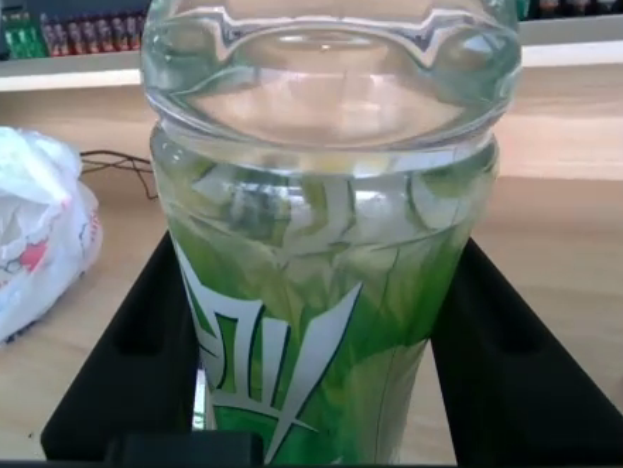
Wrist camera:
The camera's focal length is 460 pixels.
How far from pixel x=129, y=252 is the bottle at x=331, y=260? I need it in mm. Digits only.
493
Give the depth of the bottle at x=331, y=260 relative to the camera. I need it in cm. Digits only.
7.7
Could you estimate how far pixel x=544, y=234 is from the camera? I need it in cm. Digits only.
47.7
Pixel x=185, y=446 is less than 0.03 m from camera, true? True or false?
False
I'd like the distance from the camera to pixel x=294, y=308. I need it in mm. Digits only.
81
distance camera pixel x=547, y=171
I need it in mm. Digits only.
566
